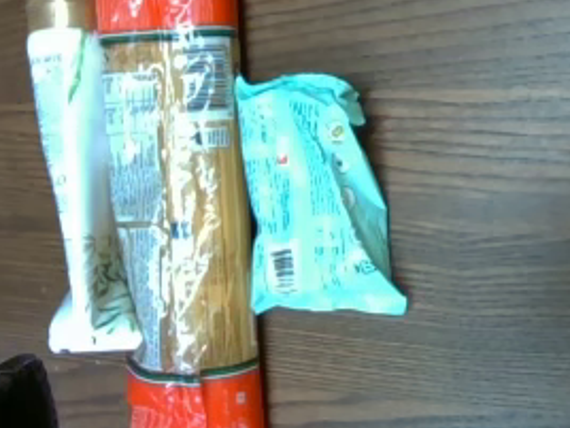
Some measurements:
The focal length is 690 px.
How far from the camera would you say the white printed tube is? In cm, please. No need to be exact. Answer: 37
What's the span of the packet seen at (322, 260) along its longest direction? In cm, please. No need to be exact. Answer: 12
Is the packet seen at (322, 260)'s width under 4 cm? (yes/no) Answer: no
How far back from the lens is the packet seen at (322, 260)? In cm, please. No need to be exact. Answer: 35
